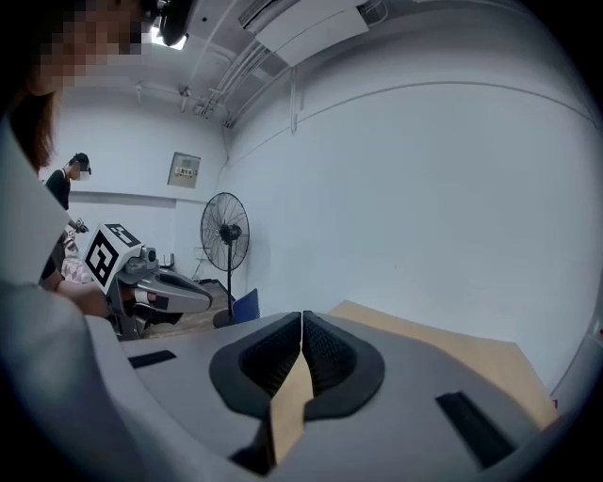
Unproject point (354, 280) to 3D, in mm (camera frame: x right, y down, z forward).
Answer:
(288, 218, 751)

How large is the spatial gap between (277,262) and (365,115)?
48.90 inches

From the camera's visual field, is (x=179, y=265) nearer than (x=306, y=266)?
No

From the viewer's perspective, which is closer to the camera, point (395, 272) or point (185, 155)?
point (395, 272)

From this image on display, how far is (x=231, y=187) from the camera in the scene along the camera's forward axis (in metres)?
1.90

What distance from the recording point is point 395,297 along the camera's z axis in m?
0.61

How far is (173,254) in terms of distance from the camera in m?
1.77

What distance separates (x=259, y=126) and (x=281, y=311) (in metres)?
2.10

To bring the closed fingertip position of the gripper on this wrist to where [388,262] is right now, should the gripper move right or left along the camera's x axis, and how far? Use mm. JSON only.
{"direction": "right", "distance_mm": 429}

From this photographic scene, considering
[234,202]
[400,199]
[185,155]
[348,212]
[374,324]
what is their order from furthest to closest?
[185,155] → [234,202] → [348,212] → [400,199] → [374,324]

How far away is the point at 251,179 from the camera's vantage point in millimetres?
1507

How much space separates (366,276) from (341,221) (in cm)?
33.5

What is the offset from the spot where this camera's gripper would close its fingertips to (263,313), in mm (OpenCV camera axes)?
(-399, 688, 1236)

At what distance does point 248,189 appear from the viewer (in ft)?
5.06

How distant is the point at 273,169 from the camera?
1231 millimetres

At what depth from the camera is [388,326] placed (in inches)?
20.58

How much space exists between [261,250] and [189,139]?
2.26 m

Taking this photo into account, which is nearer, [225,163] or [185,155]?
[185,155]

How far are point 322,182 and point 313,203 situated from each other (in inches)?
6.15

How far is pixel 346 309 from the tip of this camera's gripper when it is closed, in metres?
0.69

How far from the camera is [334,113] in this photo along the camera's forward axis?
81.3 centimetres

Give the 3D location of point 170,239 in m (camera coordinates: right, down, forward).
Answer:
(-2.040, -0.021, 1.718)

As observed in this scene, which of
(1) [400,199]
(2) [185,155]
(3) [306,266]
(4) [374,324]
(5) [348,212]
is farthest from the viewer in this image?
(2) [185,155]

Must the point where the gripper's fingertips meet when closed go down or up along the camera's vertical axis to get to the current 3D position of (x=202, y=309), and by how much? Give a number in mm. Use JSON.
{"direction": "down", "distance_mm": 45}

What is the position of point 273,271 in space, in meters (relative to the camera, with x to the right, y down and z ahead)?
(-0.256, 0.269, 1.215)

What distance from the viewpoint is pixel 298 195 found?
1031mm

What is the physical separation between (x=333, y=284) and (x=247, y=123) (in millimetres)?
2452
